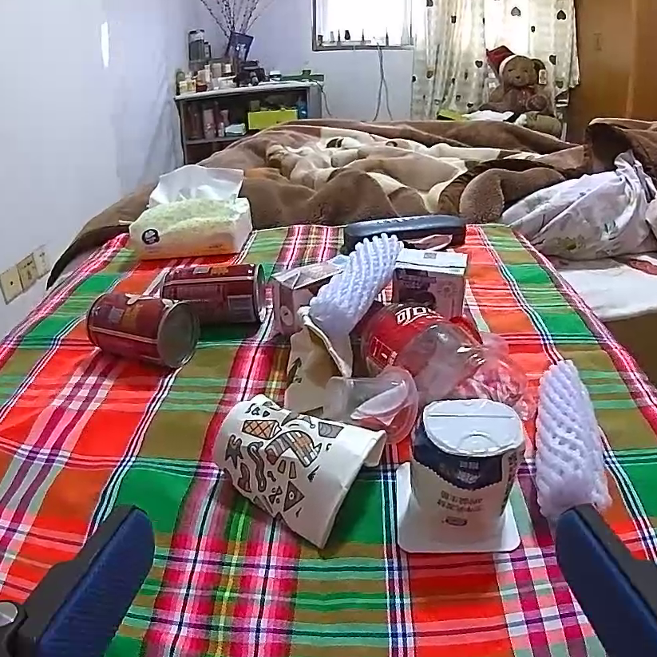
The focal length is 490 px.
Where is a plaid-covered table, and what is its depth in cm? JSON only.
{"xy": [283, 646], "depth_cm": 18.0}
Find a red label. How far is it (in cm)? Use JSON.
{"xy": [393, 334], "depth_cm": 29.6}
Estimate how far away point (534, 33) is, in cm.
217.1
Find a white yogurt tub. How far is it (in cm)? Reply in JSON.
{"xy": [467, 469], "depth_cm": 20.1}
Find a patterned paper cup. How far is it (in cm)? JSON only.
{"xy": [295, 465], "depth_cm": 23.4}
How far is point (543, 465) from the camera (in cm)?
24.4
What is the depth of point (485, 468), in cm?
20.1
